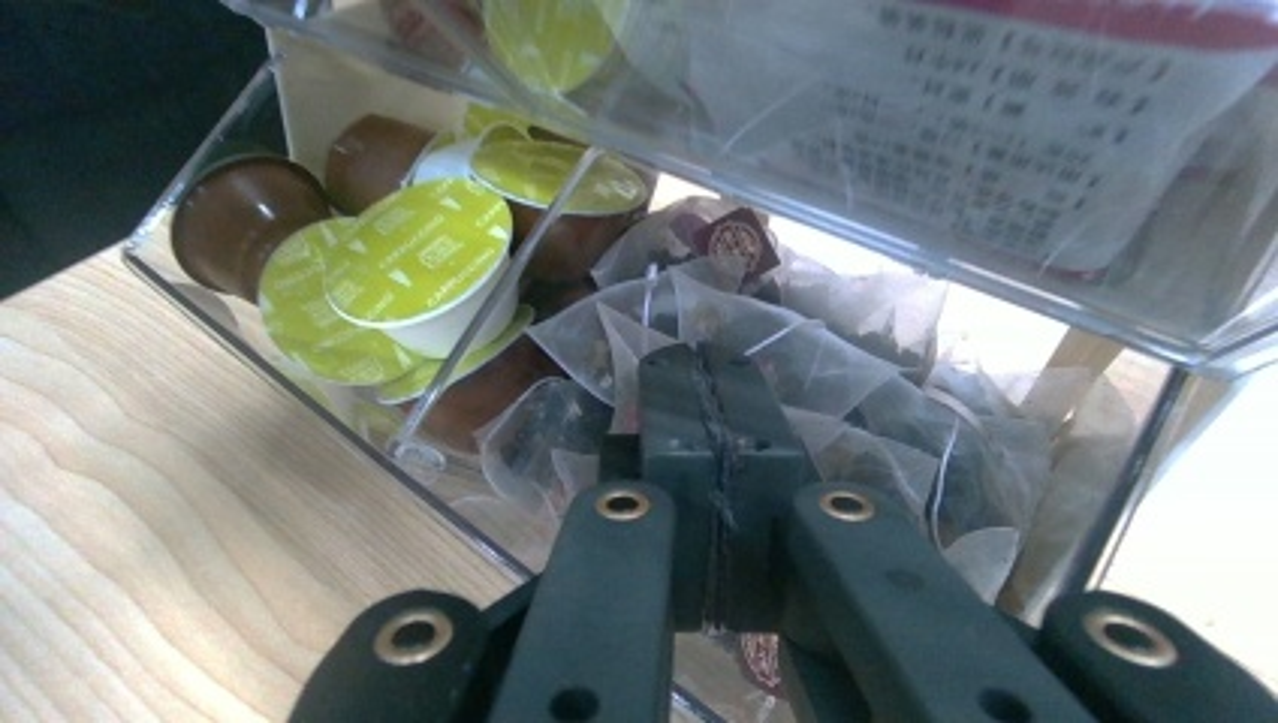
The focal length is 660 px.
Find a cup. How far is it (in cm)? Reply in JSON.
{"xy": [375, 152], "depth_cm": 22.1}
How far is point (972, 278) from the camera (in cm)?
10.6
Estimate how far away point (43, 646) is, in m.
0.199
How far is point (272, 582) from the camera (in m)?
0.210
